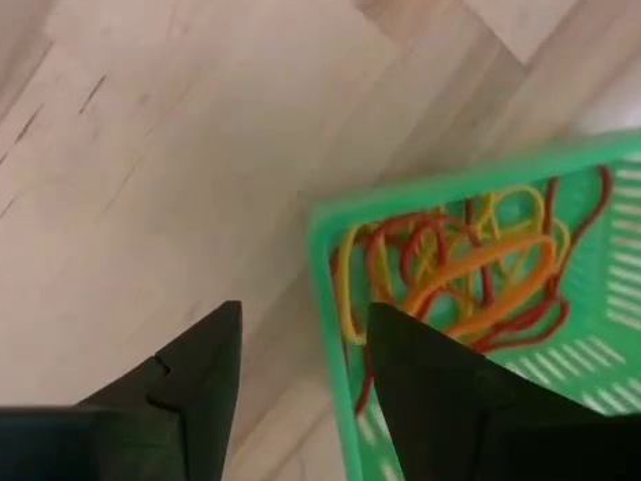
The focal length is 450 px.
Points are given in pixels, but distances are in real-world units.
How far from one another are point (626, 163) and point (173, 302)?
0.591 ft

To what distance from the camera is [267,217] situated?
15.7 cm

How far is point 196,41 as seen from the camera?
0.440 ft

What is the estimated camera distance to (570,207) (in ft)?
0.63

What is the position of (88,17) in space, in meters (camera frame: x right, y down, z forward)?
(-0.068, -0.066, 0.123)

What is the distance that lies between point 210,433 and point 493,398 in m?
0.04

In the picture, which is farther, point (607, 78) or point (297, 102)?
point (607, 78)

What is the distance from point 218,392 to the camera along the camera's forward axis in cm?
7.5

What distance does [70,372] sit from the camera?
0.497ft

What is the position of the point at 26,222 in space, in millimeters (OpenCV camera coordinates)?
(-95, -6, 133)

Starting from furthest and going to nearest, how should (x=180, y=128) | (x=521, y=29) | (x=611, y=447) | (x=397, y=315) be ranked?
(x=521, y=29) → (x=180, y=128) → (x=397, y=315) → (x=611, y=447)

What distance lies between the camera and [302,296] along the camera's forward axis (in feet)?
0.56

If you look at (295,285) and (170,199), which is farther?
(295,285)

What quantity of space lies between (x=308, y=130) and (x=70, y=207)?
83 mm

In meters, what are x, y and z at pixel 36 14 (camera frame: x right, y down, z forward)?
(-0.082, -0.065, 0.119)

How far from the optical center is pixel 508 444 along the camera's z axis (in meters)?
0.06

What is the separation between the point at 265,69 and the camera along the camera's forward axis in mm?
143

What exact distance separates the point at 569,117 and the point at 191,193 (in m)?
0.15

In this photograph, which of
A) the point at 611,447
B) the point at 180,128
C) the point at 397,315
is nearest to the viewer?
the point at 611,447

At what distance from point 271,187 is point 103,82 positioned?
6.3cm

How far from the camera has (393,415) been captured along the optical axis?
9.3 cm

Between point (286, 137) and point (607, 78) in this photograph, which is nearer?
point (286, 137)

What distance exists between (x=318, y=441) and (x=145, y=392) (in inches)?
5.93
